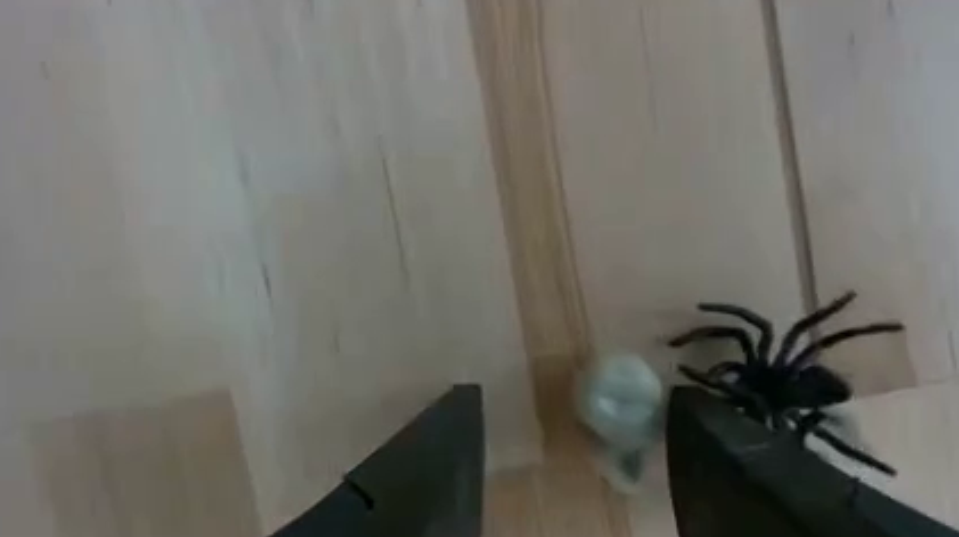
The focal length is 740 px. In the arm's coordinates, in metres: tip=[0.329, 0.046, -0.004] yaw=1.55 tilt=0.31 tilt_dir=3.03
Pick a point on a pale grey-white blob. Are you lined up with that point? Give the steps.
Pale grey-white blob: pixel (618, 403)
Where the gripper would land: (590, 422)
Error right in the image ≈ 0.004 m
Error up in the image ≈ 0.003 m
Image right, in the arm's axes = (cos(yaw), sin(yaw)) = (cos(1.55), sin(1.55)) = (0.021, 1.000)
Image up, in the arm's axes = (-sin(yaw), cos(yaw)) = (-1.000, 0.021)
Move = error right × image right + error up × image up = 0.004 × (0.021, 1.000) + 0.003 × (-1.000, 0.021) = (-0.003, 0.004) m
Goal = tip + move = (0.329, 0.046) + (-0.003, 0.004) = (0.326, 0.050) m
Distance to move = √((-0.003)² + 0.004²) = 0.005 m
Lined up (within 0.02 m)? 0.005 < 0.02, so yes
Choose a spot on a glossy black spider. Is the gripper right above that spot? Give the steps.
Glossy black spider: pixel (782, 381)
Where the gripper would land: (590, 422)
Error right in the image ≈ 0.029 m
Error up in the image ≈ 0.007 m
Image right, in the arm's axes = (cos(yaw), sin(yaw)) = (cos(1.55), sin(1.55)) = (0.021, 1.000)
Image up, in the arm's axes = (-sin(yaw), cos(yaw)) = (-1.000, 0.021)
Move = error right × image right + error up × image up = 0.029 × (0.021, 1.000) + 0.007 × (-1.000, 0.021) = (-0.006, 0.029) m
Goal = tip + move = (0.329, 0.046) + (-0.006, 0.029) = (0.323, 0.075) m
Distance to move = √((-0.006)² + 0.029²) = 0.030 m
Lined up (within 0.02 m)? 0.030 ≥ 0.02, so no
